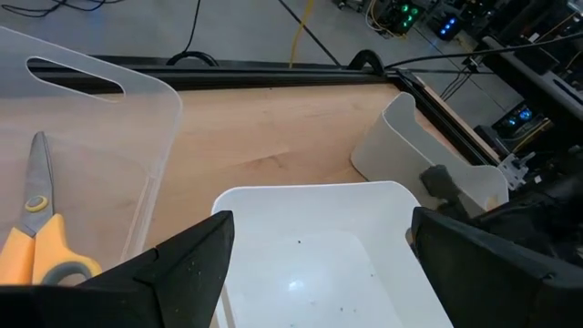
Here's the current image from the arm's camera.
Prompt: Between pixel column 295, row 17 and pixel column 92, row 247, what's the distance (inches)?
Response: 124.2 in.

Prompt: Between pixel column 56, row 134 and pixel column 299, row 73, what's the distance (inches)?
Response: 13.0 in.

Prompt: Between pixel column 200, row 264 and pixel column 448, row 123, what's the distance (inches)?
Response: 26.8 in.

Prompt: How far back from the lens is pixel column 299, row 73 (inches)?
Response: 18.5 in.

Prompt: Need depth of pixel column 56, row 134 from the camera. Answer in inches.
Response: 9.4 in.

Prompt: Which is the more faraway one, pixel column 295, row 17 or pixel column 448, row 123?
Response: Pixel column 295, row 17.

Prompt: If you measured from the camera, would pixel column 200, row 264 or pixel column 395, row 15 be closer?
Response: Pixel column 200, row 264.

